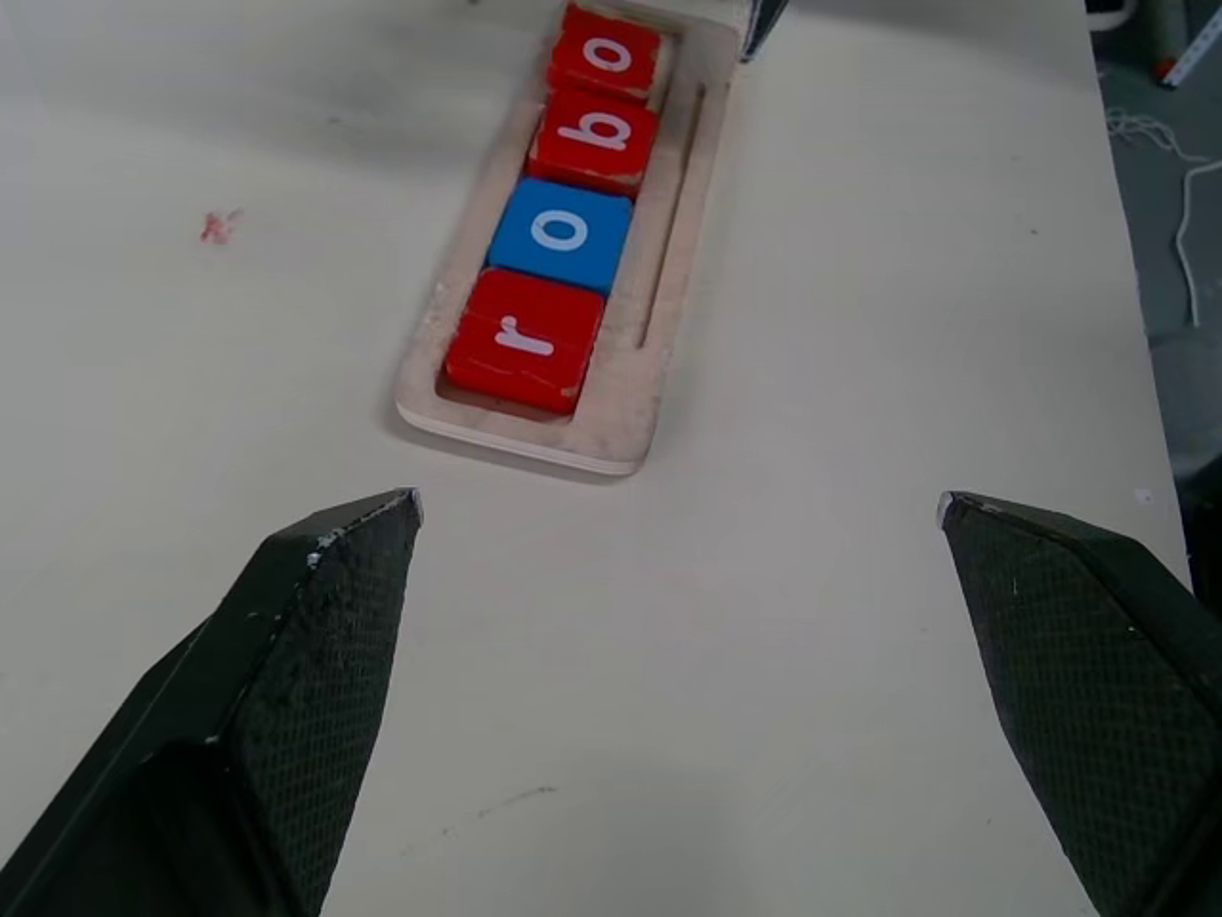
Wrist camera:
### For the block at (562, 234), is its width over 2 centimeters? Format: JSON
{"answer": true}

